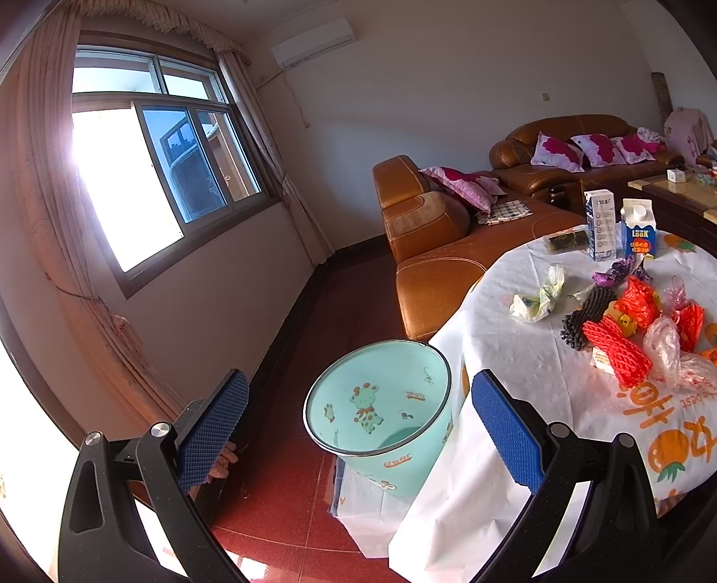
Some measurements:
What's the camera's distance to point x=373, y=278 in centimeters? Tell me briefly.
Around 229 centimeters.
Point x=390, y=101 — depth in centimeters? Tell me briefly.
Looks like 225 centimeters.
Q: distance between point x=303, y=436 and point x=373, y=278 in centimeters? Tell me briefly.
~147 centimeters
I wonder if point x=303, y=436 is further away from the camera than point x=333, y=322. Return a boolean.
False
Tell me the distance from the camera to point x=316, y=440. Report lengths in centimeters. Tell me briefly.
The camera is 32 centimeters from point x=316, y=440.
